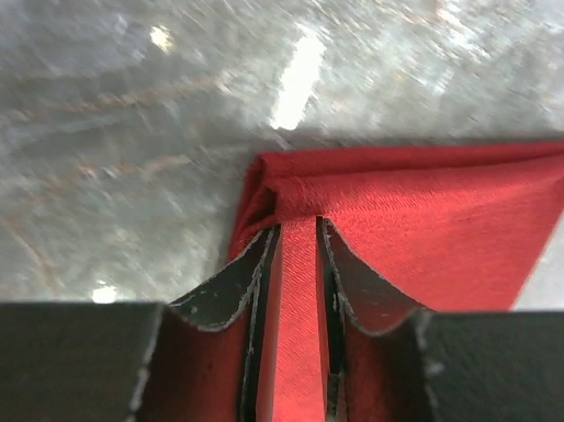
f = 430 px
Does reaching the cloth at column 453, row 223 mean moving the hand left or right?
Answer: Right.
